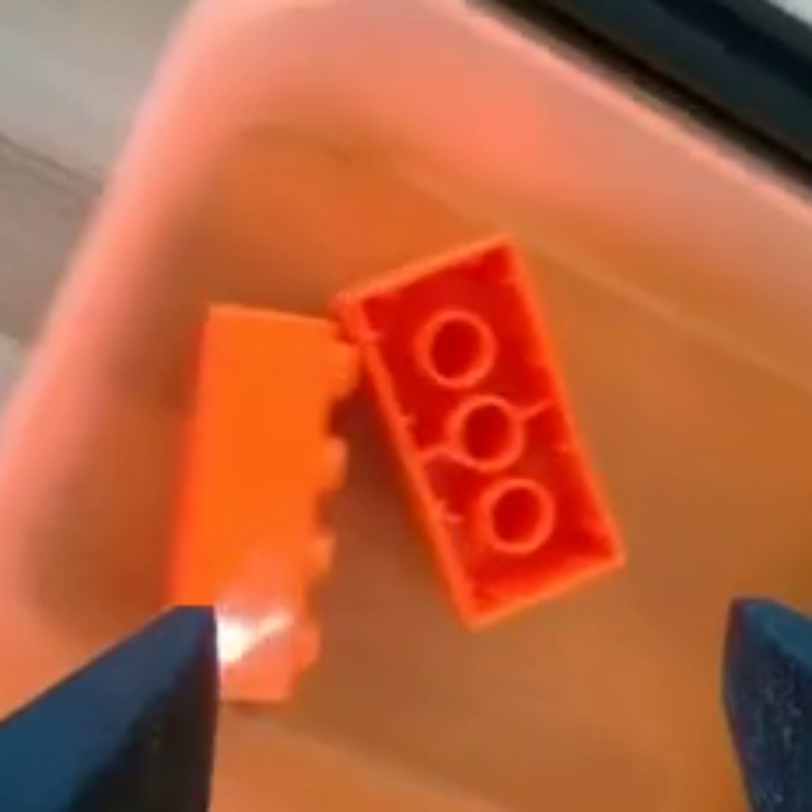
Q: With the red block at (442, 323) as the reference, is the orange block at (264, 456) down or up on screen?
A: down
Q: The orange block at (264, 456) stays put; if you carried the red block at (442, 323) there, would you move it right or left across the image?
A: left
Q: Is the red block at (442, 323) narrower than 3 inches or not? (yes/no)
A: yes
